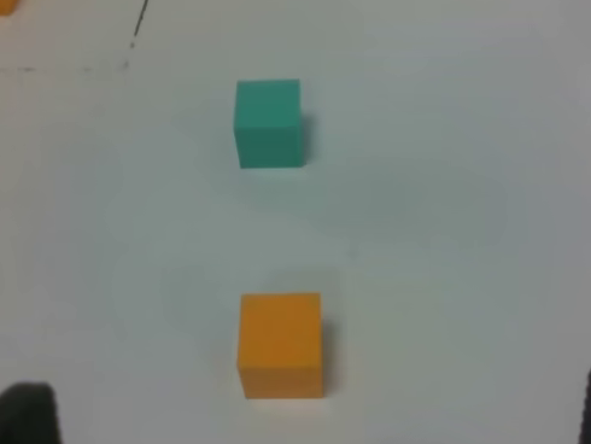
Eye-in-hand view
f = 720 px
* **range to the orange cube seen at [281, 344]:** 0.348 m
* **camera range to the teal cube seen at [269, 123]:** 0.441 m
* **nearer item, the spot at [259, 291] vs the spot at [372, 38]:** The spot at [259, 291]
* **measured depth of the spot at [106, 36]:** 0.568 m
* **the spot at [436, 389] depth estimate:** 0.371 m
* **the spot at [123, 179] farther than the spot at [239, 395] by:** 0.099 m
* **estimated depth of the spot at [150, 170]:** 0.475 m
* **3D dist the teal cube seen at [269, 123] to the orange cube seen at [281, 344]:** 0.151 m
